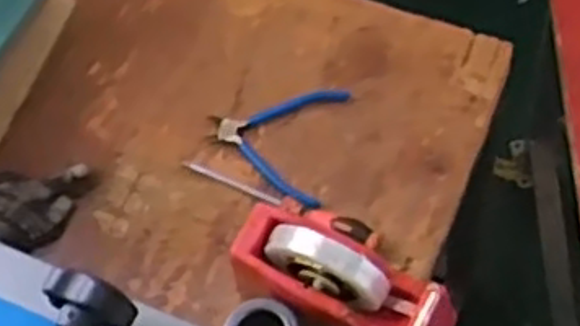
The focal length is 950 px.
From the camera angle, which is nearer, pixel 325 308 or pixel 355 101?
pixel 325 308

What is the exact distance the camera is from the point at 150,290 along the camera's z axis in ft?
3.102

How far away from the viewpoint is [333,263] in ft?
2.631

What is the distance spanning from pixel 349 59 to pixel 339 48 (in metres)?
0.017

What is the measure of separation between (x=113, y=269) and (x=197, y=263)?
0.083 m

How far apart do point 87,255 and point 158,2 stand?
12.07 inches

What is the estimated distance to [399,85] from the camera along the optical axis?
1.035 metres

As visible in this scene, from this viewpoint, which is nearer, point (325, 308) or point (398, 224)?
point (325, 308)

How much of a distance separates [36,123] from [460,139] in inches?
17.68

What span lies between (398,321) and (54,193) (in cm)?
38.8

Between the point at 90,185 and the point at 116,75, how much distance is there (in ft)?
0.461

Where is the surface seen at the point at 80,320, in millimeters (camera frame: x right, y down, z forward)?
(-143, 108, 659)

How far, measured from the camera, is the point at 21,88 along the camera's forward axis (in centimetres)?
107.7

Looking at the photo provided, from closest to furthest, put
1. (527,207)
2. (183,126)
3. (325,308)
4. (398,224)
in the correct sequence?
(325,308) < (398,224) < (183,126) < (527,207)

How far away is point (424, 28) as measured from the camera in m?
1.012

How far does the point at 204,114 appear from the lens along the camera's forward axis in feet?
3.345

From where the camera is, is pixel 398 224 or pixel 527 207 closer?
pixel 398 224

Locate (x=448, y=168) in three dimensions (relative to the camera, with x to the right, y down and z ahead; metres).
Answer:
(0.164, 0.006, 0.976)

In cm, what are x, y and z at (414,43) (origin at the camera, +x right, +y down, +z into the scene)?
(13.3, -12.7, 102.0)

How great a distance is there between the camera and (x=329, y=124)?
3.289ft

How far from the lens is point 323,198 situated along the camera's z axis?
970 millimetres

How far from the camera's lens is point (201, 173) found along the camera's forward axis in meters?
0.986

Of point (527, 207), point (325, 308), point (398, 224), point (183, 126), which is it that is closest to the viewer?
point (325, 308)
